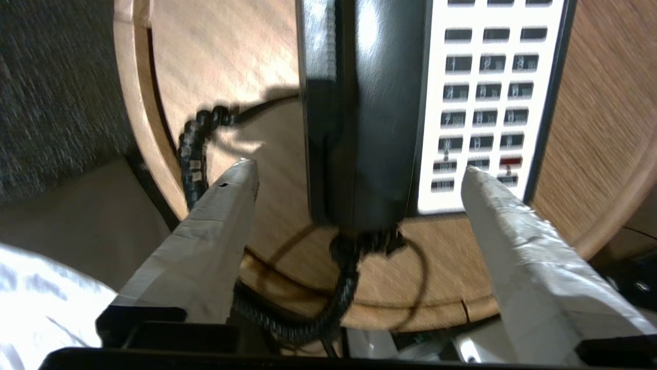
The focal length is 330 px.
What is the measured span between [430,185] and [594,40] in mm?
155

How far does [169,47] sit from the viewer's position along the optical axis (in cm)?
20.3

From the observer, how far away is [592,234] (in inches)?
10.67

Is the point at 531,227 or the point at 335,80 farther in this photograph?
the point at 335,80

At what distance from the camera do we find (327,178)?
0.189m

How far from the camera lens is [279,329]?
24.8cm

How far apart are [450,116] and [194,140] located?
0.156 m

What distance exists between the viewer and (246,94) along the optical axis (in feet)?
0.707

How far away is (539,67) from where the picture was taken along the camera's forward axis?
186 mm

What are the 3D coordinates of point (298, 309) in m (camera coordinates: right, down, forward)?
(-0.025, 0.094, 0.262)

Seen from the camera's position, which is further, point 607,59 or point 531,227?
point 607,59

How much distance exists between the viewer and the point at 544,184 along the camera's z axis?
257 millimetres

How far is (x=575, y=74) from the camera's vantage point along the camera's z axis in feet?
0.765

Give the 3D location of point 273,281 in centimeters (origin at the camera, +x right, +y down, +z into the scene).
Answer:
(-4.4, 7.2, 26.0)

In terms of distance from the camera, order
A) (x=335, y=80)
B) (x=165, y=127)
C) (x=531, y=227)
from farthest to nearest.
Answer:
(x=165, y=127)
(x=335, y=80)
(x=531, y=227)

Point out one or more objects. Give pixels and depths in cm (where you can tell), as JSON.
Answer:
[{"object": "handset", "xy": [369, 129]}, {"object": "keys", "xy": [482, 94], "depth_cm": 18.5}]

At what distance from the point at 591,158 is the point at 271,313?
272 millimetres

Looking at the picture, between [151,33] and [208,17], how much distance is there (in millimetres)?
38
